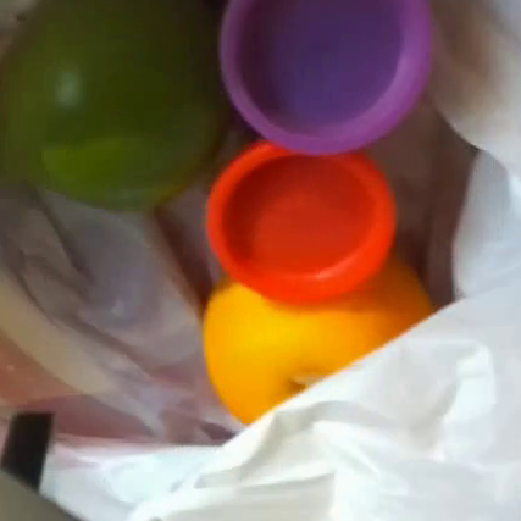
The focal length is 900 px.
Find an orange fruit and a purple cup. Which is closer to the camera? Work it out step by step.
Orange fruit: pixel (308, 345), depth ≈ 26.7 cm
Purple cup: pixel (325, 49), depth ≈ 21.7 cm
Comparison: 21.7 < 26.7
Closer: purple cup
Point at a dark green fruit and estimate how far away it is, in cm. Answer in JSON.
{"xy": [94, 95], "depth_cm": 22.6}
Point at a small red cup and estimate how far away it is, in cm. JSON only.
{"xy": [301, 223], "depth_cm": 25.2}
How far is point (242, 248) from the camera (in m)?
0.257
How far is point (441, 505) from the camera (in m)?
0.228
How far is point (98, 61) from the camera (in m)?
0.225
